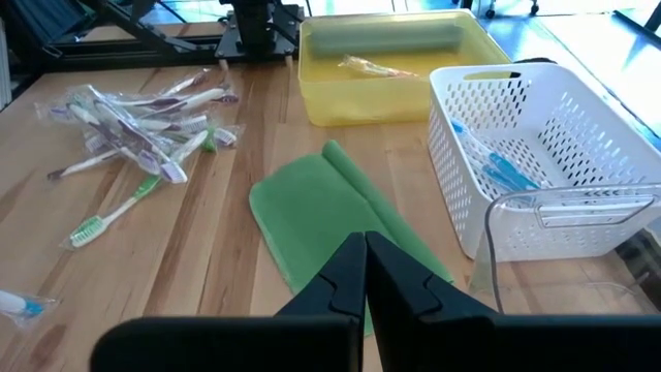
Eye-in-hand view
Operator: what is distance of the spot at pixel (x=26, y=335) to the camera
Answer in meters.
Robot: Approx. 0.257 m.
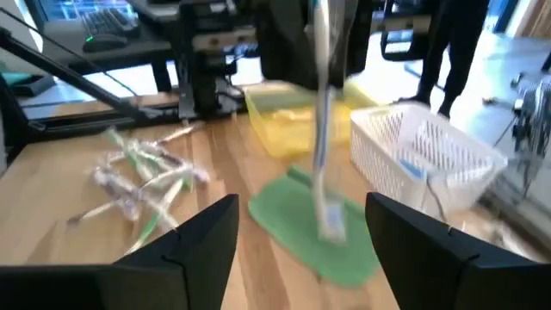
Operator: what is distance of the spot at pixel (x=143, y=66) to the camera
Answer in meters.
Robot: Approx. 0.875 m.
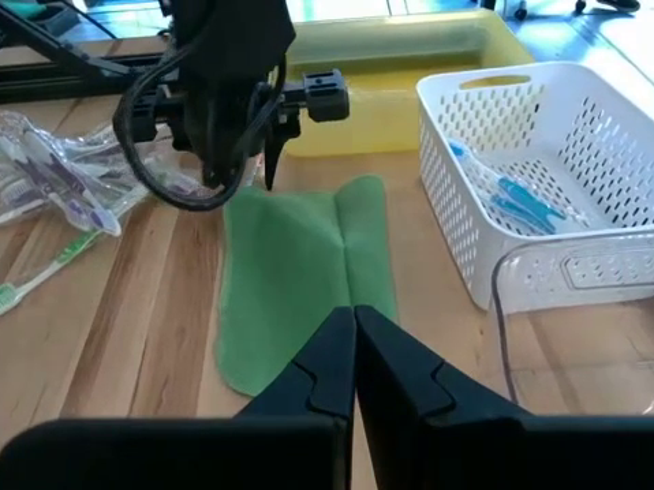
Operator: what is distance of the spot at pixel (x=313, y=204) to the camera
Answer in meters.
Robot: Approx. 0.373 m.
